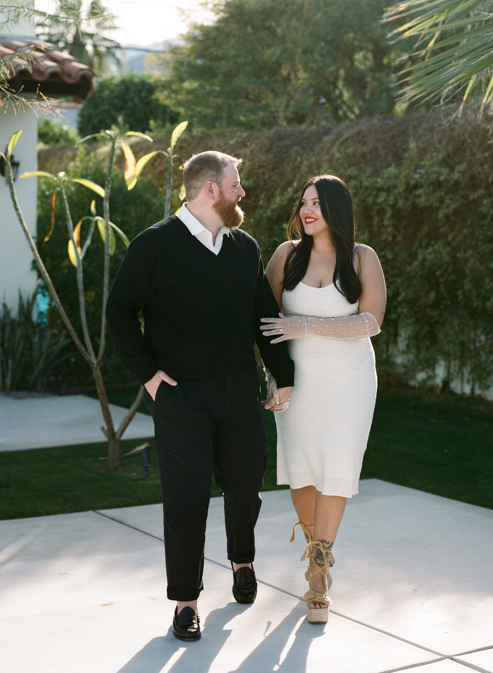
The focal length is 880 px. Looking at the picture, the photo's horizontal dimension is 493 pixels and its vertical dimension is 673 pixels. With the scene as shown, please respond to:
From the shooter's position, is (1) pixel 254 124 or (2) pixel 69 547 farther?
(1) pixel 254 124

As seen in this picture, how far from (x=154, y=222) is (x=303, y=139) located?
1.98 meters

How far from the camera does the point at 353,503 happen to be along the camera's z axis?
16.7 feet

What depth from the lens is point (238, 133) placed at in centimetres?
1135

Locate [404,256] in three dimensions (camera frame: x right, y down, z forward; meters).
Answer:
(1.61, -0.82, 8.96)

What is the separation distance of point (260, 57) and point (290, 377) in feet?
60.1

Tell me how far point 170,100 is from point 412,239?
1474cm

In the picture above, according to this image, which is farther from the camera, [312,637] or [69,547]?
[69,547]

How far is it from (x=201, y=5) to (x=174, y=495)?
19.7 metres

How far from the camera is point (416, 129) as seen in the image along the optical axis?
8.84 m

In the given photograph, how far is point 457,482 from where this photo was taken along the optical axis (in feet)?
18.4

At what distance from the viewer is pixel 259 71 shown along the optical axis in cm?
2082

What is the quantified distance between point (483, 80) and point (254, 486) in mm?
4011

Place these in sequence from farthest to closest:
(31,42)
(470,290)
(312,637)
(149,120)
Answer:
(149,120) > (470,290) > (31,42) > (312,637)

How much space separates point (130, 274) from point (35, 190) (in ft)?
20.1

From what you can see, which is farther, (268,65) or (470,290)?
(268,65)

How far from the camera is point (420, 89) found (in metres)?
5.23

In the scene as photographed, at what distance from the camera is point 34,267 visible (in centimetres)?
886

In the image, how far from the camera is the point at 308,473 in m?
3.59

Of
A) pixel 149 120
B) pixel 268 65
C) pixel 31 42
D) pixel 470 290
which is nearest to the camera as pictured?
pixel 31 42

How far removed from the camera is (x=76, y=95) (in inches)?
328

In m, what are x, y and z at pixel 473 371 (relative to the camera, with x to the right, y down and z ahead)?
(2.24, 0.35, 8.70)

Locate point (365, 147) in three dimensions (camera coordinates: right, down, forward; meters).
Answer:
(1.25, -1.99, 9.24)
